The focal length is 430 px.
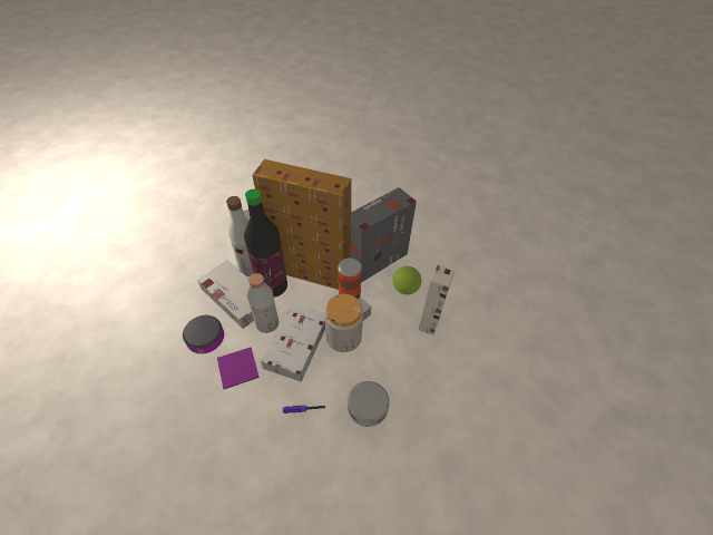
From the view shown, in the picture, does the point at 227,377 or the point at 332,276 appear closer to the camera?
the point at 227,377

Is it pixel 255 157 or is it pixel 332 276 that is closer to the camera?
pixel 332 276

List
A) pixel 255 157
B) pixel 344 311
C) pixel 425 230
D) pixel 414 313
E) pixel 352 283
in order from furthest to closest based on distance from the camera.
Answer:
1. pixel 255 157
2. pixel 425 230
3. pixel 414 313
4. pixel 352 283
5. pixel 344 311

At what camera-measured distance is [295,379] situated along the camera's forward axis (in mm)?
920

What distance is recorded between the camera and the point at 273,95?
5.440 ft

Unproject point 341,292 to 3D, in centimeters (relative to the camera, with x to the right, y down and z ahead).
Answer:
(-3.5, 5.8, 100.1)

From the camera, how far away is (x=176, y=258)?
113.1cm

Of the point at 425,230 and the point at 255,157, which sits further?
the point at 255,157

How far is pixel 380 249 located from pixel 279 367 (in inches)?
14.41

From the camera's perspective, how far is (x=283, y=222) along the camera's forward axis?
3.108 ft

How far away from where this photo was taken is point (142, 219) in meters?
1.22

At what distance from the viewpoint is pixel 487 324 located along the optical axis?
1.02 m

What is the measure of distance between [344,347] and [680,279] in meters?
0.90

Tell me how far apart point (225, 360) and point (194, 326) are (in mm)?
107

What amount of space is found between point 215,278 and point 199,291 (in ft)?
0.20

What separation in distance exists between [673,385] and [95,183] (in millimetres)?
1620

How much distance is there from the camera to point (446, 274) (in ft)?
2.86

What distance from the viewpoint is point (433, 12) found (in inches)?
86.67

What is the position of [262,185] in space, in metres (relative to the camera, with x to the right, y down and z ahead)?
(-0.193, -0.168, 0.881)

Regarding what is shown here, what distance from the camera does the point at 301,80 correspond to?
68.23 inches

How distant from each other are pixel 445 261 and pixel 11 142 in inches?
58.04

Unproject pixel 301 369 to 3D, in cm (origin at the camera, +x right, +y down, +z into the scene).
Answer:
(-11.6, 21.4, 90.0)

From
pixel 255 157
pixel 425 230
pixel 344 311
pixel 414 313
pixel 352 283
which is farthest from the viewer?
pixel 255 157
